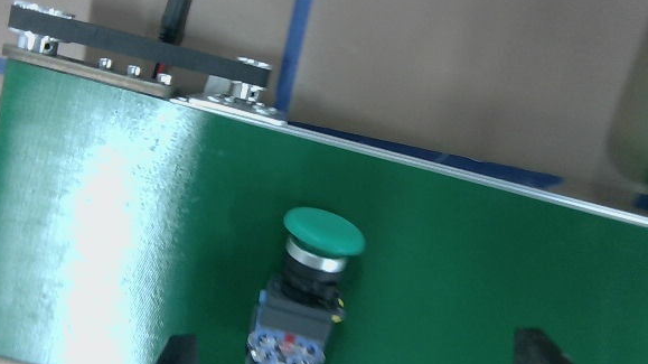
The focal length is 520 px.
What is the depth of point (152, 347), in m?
0.264
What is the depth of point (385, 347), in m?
0.269
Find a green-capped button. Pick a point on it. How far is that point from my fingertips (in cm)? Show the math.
Where the fingertips would meet: at (351, 342), depth ~ 16.0 cm
Green-capped button: at (326, 233), depth ~ 24.5 cm
Forward = object depth - fingertip depth = 24.5 - 16.0 = 8.5 cm
Right of the fingertips ~ -0.5 cm
Down from the fingertips ~ -2.1 cm
Total distance = sqrt(forward**2 + right**2 + down**2) = sqrt(8.5**2 + (-0.5)**2 + (-2.1)**2) = 8.8 cm
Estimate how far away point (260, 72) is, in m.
0.274
